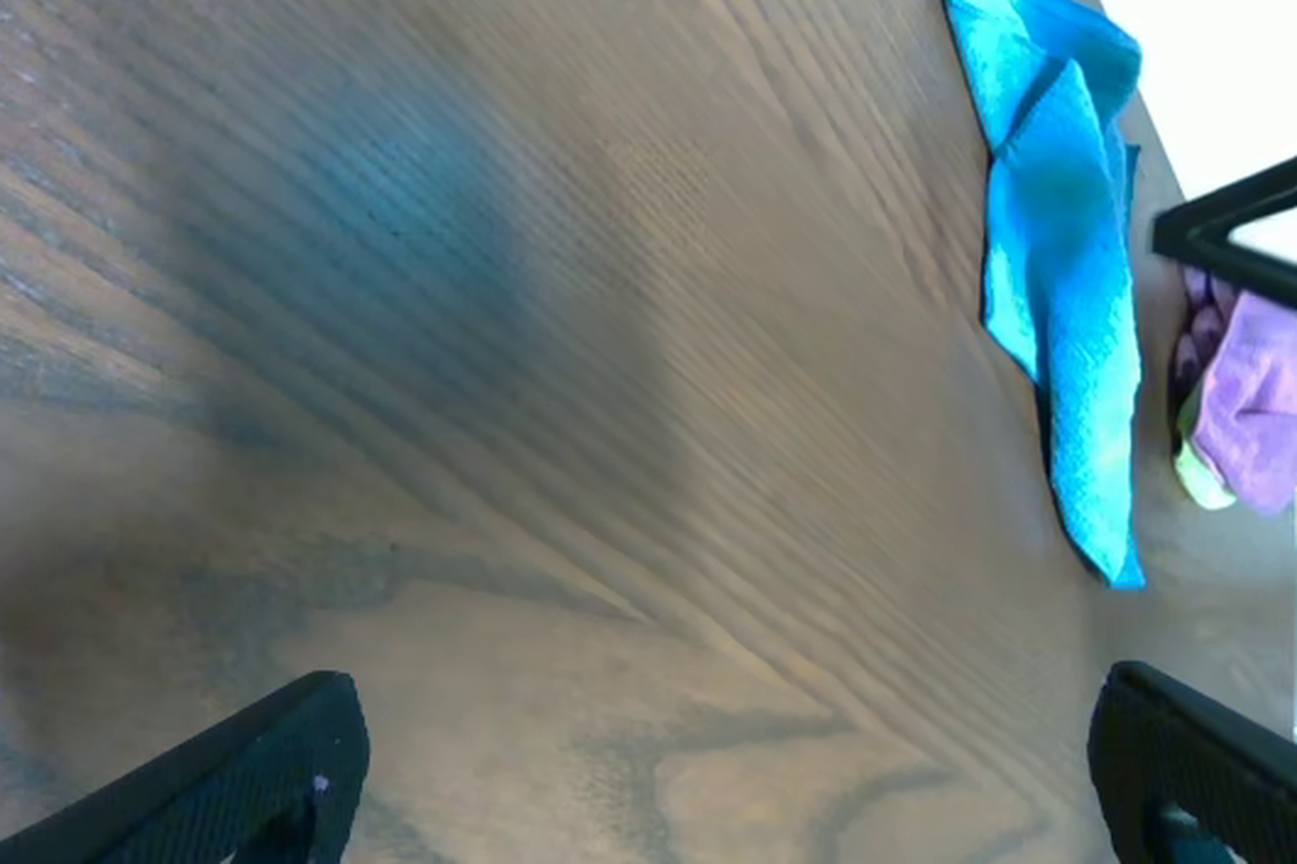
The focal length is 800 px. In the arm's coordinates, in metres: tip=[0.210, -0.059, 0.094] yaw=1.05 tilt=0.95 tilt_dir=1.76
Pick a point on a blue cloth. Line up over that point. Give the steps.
Blue cloth: at (1053, 64)
Spot straight below the gripper: (347, 616)
Gap right in the image ≈ 0.319 m
Gap up in the image ≈ 0.248 m
Image right, in the arm's axes = (cos(yaw), sin(yaw)) = (cos(1.05), sin(1.05)) = (0.498, 0.867)
Image up, in the arm's axes = (-sin(yaw), cos(yaw)) = (-0.867, 0.498)
Move = gap right × image right + gap up × image up = 0.319 × (0.498, 0.867) + 0.248 × (-0.867, 0.498) = (-0.056, 0.400) m
Goal = tip + move = (0.210, -0.059) + (-0.056, 0.400) = (0.154, 0.341) m
Distance to move = √((-0.056)² + 0.400²) = 0.404 m
Lined up before the move (within 0.02 m)? 0.404 ≥ 0.02, so no
